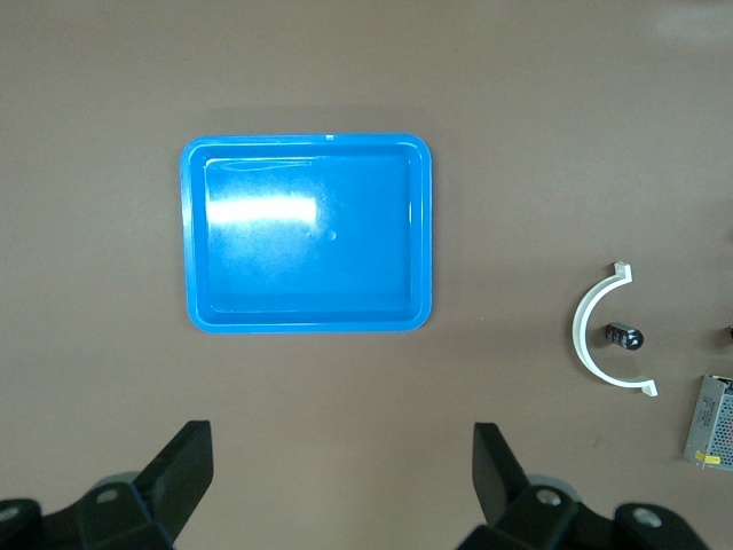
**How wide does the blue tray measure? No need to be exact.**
333 mm

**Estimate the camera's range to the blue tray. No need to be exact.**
608 mm

